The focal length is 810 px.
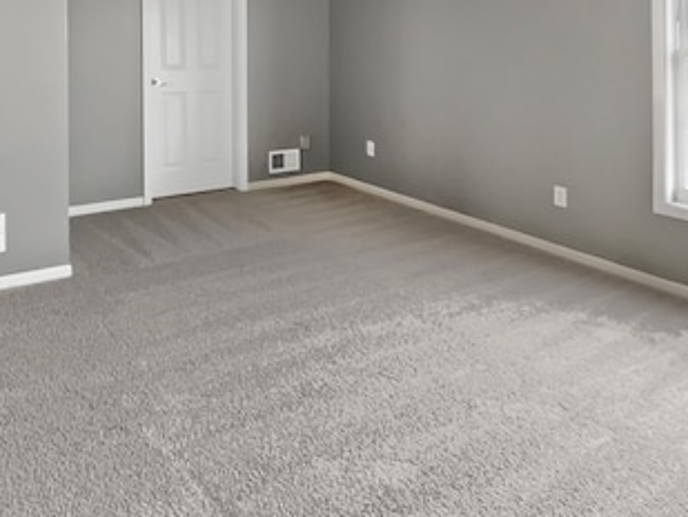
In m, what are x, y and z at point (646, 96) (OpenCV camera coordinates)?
(1.58, -0.86, 4.36)

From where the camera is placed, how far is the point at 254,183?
21.6 ft

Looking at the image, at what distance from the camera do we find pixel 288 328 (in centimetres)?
367

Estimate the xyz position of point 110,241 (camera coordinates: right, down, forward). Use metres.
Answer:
(-1.47, -0.11, 4.97)

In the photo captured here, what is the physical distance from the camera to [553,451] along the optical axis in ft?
8.84

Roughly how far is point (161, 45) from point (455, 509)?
4.57m

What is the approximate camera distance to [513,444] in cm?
273

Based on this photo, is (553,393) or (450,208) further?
(450,208)

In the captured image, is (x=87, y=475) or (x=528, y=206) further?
(x=528, y=206)

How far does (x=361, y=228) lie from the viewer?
547cm

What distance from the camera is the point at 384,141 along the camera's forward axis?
6.31 meters

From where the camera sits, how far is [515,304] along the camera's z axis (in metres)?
4.08

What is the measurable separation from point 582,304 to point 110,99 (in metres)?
3.50

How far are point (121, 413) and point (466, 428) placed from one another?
3.88ft

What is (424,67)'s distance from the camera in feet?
19.0

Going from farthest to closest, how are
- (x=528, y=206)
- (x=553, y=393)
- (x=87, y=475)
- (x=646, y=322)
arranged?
(x=528, y=206)
(x=646, y=322)
(x=553, y=393)
(x=87, y=475)

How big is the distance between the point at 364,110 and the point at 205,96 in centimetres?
127

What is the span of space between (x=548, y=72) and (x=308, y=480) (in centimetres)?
326

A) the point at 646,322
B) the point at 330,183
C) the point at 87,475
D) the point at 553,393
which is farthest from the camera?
the point at 330,183

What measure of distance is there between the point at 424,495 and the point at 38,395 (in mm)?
1441

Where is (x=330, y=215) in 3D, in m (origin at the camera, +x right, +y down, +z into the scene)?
(-0.11, -0.32, 5.80)

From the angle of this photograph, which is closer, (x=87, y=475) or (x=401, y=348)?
(x=87, y=475)

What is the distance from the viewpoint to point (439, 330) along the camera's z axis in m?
3.69
